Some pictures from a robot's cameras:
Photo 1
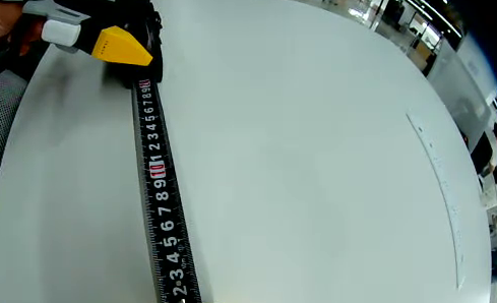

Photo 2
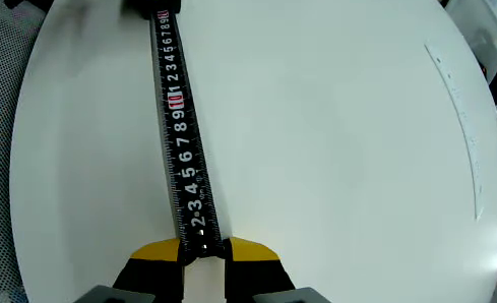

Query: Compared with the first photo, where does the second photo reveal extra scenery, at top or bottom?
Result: bottom
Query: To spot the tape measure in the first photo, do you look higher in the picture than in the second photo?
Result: no
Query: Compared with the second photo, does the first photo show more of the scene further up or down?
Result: up
